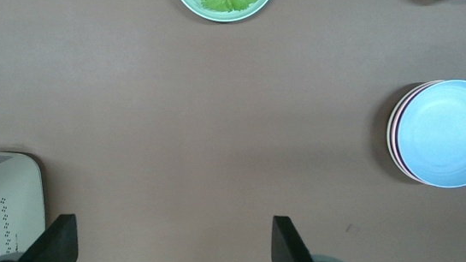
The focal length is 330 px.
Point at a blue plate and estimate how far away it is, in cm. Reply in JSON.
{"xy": [435, 133], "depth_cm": 62.7}
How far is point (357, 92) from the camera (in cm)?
64.0
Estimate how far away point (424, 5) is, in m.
0.629
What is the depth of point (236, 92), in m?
0.635
